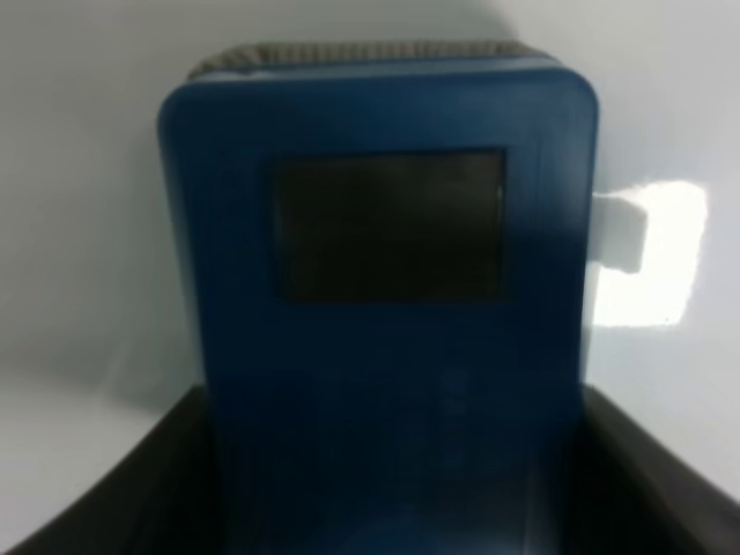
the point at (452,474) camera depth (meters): 0.102
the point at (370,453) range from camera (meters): 0.101
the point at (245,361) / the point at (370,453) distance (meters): 0.022
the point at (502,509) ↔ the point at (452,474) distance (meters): 0.010
